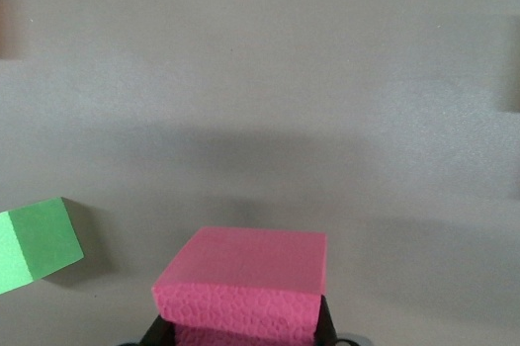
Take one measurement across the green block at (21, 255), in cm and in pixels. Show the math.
Physical size ≈ 5.9 cm
Opposite edges: (4, 211), (32, 282)
Size in the image = √((32 − 4)² + (282 − 211)²) = 76 px
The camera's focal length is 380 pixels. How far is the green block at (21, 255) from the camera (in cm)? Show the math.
Distance = focal length × physical size / size in the image = 380 × 5.9 / 76 = 29.5 cm
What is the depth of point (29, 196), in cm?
35.6
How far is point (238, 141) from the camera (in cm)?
30.9
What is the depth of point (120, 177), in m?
0.334
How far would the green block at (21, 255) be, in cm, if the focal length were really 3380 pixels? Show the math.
Distance = focal length × physical size / size in the image = 3380 × 5.9 / 76 = 262.4 cm
